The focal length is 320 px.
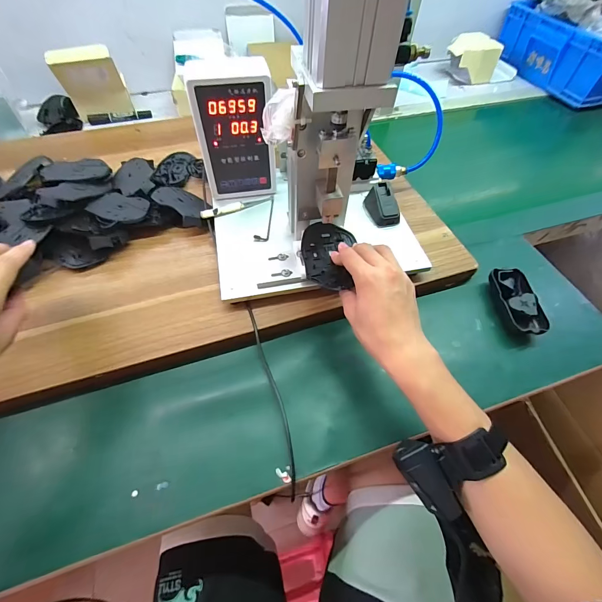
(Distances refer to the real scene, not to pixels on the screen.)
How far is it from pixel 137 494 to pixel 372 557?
0.330 m

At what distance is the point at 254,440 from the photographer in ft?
1.216

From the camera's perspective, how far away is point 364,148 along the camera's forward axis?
0.507 metres

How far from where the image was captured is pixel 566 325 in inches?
17.93

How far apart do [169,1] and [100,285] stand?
0.736 meters

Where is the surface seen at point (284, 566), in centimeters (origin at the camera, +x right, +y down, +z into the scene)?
(-3.7, 60.7, 72.7)

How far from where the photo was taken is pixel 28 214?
1.592 ft

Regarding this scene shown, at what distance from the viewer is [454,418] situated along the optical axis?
0.294m

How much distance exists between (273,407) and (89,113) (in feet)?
2.646

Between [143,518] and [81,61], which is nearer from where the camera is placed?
[143,518]

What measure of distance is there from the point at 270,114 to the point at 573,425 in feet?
3.083

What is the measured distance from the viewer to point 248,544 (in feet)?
1.661

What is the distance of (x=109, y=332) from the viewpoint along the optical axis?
41.5 centimetres

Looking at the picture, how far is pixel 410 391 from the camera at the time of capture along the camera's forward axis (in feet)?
1.020

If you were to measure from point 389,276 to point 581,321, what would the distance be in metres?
0.350

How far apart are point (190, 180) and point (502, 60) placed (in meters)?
1.028

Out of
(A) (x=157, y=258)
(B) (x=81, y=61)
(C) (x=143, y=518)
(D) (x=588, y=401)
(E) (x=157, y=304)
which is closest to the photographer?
(C) (x=143, y=518)

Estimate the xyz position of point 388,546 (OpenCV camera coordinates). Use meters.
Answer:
(0.122, 0.343, 0.443)

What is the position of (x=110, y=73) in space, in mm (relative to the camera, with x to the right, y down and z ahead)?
(-408, -489, 682)

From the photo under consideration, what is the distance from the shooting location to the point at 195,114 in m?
0.422

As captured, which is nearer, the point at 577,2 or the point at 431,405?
the point at 431,405

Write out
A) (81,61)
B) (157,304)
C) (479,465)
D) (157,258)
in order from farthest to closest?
1. (81,61)
2. (157,258)
3. (157,304)
4. (479,465)

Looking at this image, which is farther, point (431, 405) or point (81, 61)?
point (81, 61)
